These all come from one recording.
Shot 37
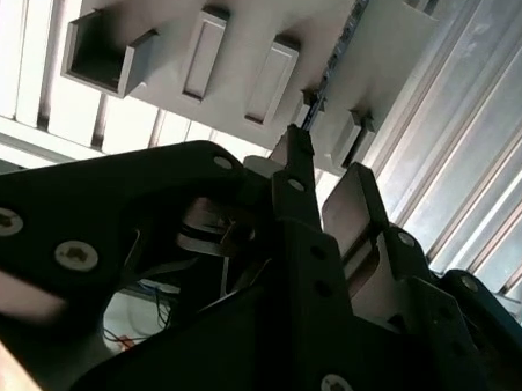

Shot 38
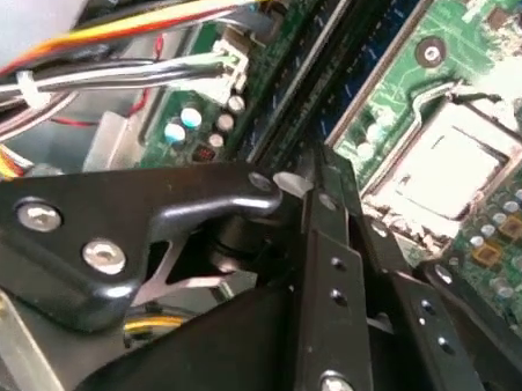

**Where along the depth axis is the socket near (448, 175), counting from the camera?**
19cm

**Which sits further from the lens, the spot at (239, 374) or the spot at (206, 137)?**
the spot at (206, 137)

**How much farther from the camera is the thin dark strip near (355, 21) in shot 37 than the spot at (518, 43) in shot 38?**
11cm

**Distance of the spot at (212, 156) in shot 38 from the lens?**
19cm

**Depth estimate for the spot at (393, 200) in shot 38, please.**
20cm

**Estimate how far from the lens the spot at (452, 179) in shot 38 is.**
19cm

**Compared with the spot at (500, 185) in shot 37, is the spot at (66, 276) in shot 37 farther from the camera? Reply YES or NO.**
NO

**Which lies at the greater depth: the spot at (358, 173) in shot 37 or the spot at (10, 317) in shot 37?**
the spot at (358, 173) in shot 37

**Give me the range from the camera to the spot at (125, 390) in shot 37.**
6cm

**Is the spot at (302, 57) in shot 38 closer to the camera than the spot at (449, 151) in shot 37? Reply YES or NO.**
YES

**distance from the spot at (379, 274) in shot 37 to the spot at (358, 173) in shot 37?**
4cm

